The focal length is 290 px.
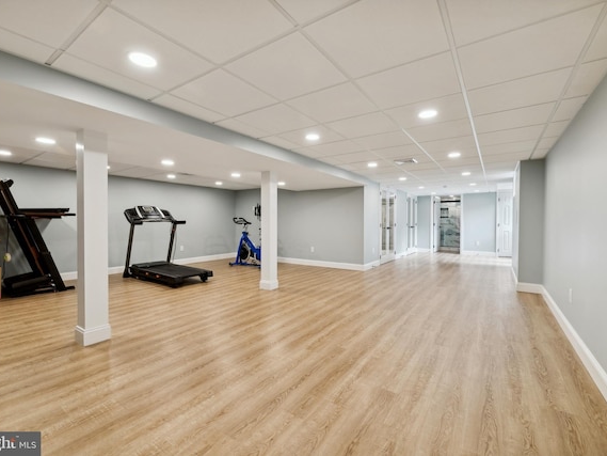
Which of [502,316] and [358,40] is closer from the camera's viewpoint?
[358,40]

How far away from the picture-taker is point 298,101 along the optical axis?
8.75ft

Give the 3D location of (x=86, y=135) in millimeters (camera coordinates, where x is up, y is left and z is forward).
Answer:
(906, 2110, 2828)

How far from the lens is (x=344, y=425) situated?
5.65ft

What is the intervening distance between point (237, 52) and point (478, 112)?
2398mm

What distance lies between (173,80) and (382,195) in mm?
7092

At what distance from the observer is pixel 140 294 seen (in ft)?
16.0

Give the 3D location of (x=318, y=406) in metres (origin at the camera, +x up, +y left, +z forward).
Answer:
(-1.19, -0.10, 1.90)

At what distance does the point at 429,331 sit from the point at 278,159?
305cm

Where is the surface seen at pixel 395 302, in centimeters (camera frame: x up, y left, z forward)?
(-115, -142, 437)

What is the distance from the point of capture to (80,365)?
2.45 metres

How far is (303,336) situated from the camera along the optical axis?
3055 mm

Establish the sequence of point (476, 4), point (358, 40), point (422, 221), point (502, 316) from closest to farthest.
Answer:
point (476, 4) → point (358, 40) → point (502, 316) → point (422, 221)

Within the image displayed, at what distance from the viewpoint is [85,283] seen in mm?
2842

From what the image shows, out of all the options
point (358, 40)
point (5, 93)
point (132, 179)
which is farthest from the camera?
point (132, 179)

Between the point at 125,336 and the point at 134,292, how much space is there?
2218 mm

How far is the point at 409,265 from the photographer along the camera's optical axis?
814cm

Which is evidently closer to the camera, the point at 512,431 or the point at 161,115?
the point at 512,431

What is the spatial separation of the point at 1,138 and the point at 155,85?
92.6 inches

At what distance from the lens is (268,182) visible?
16.8ft

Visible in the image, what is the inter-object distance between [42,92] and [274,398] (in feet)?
9.05

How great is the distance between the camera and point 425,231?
39.3 ft

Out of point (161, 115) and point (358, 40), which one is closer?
point (358, 40)
